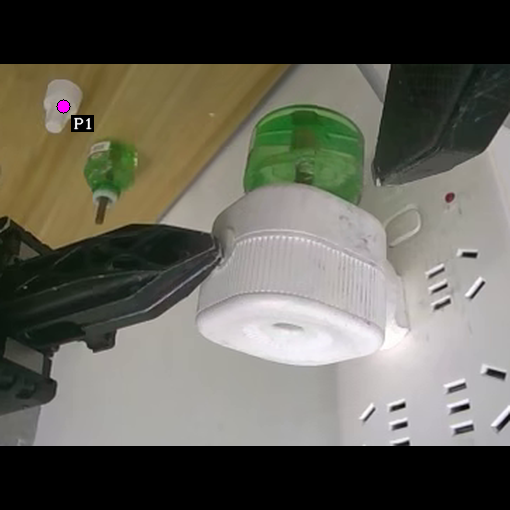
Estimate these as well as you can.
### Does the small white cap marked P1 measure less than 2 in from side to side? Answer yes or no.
Yes.

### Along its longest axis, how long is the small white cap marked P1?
1.7 in or so.

